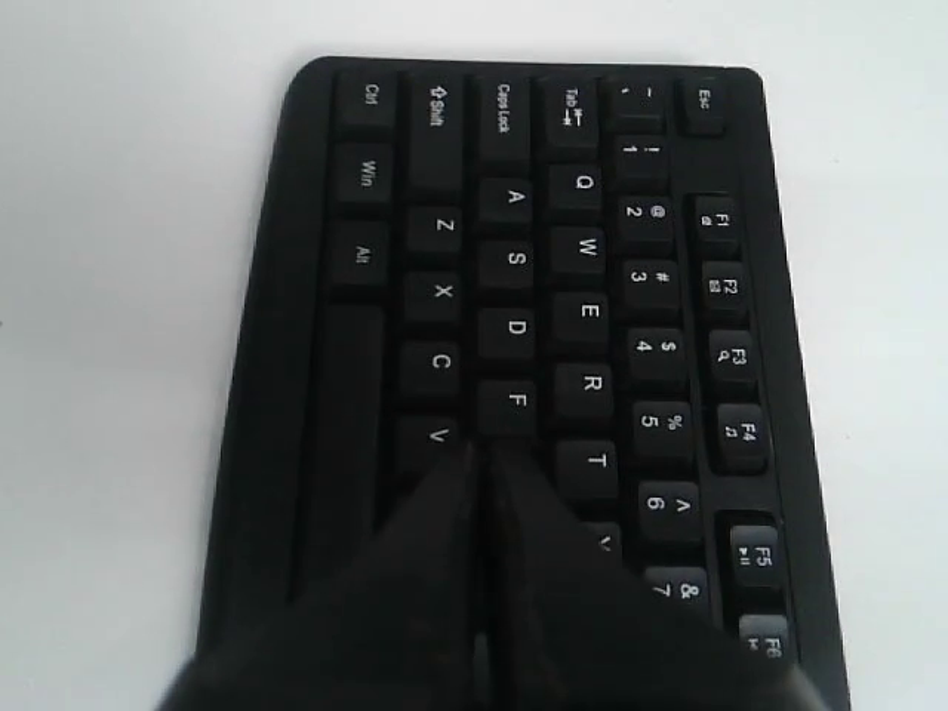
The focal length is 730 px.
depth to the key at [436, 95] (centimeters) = 21
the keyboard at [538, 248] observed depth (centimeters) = 19
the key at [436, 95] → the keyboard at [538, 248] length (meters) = 0.05
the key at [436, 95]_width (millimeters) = 15
